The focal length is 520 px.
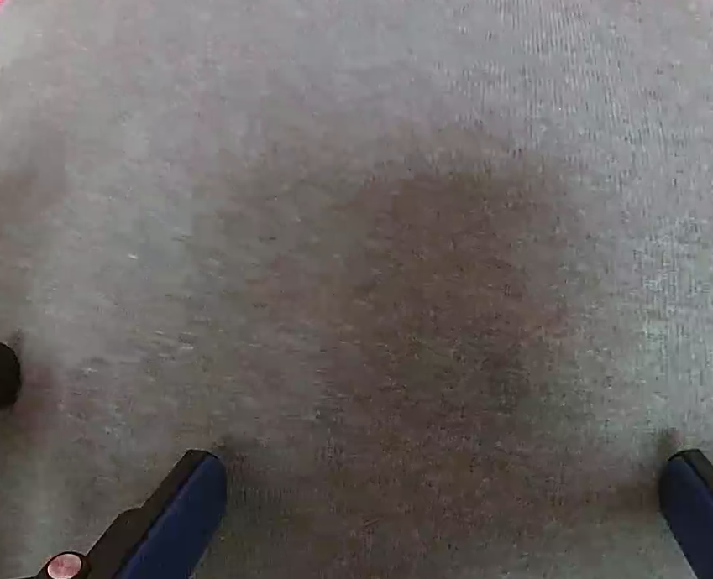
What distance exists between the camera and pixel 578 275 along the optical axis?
121 mm

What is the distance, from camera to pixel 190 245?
0.145 meters

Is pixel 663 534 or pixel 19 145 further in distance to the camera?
pixel 19 145

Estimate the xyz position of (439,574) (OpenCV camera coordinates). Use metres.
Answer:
(0.016, 0.063, 0.101)

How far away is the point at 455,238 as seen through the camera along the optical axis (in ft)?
0.431

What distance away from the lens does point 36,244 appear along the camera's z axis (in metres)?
0.159

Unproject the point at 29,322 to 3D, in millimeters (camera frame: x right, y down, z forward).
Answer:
(-110, 10, 147)

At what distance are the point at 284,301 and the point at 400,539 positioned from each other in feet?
0.215

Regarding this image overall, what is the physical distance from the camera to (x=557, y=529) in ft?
0.327

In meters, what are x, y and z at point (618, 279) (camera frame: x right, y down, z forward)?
(0.066, -0.003, 0.119)

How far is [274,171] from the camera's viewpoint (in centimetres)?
15.1

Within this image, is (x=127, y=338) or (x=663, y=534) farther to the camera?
(x=127, y=338)

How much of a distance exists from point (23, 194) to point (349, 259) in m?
0.141

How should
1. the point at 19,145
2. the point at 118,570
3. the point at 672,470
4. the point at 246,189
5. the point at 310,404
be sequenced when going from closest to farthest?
the point at 118,570
the point at 672,470
the point at 310,404
the point at 246,189
the point at 19,145

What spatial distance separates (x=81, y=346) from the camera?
0.140m

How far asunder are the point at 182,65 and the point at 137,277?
92mm

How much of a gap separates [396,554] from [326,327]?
57 millimetres

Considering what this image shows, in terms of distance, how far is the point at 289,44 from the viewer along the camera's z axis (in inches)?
6.93

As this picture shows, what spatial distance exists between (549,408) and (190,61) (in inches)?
7.00

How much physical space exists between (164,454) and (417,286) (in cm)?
7.9

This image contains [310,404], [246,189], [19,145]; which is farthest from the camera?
[19,145]

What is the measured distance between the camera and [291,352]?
127mm
